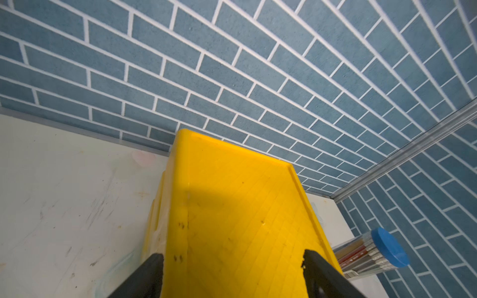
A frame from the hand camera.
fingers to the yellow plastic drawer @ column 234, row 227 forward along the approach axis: 5 cm
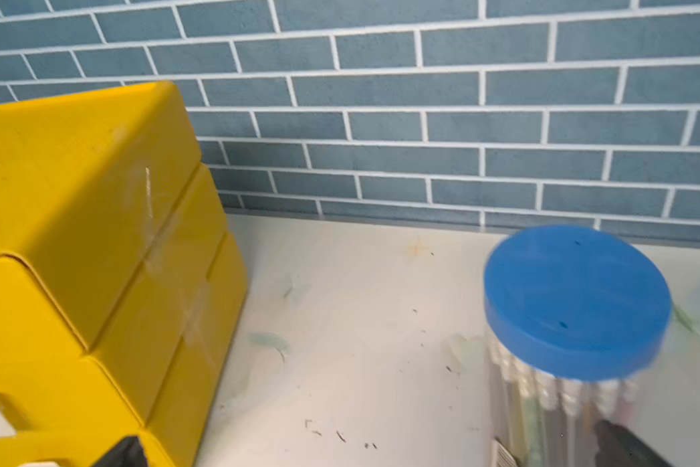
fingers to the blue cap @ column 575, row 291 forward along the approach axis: 8 cm
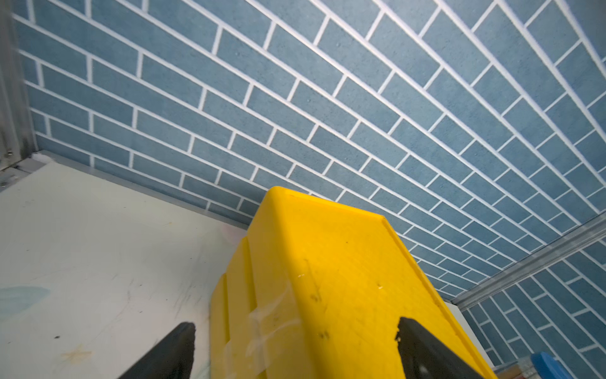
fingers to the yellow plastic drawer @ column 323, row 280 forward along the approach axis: 6 cm
